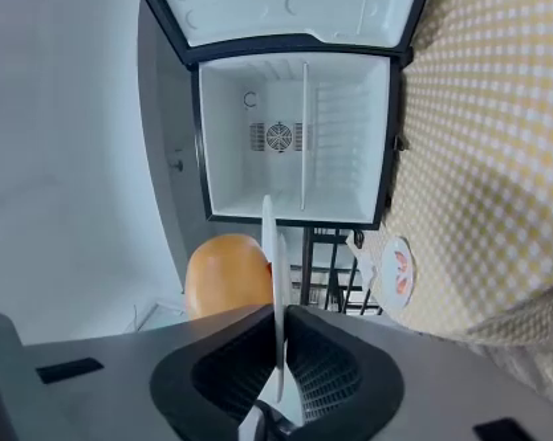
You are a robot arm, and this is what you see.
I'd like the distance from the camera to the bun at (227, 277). 0.121m
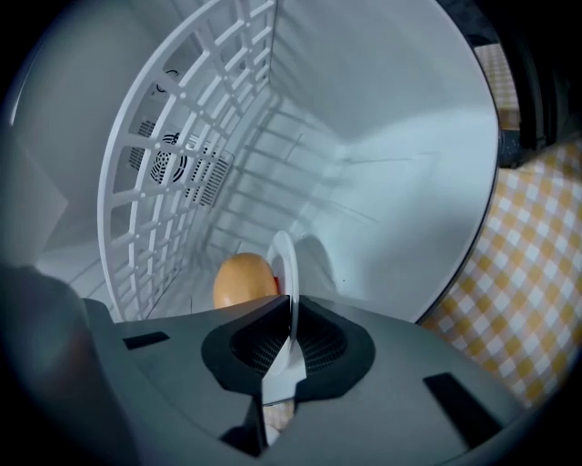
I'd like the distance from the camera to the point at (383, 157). 0.123m
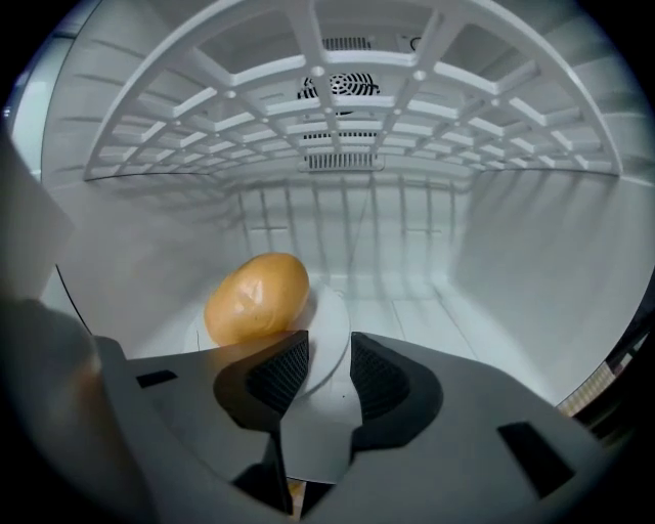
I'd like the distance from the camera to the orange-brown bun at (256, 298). 0.102m
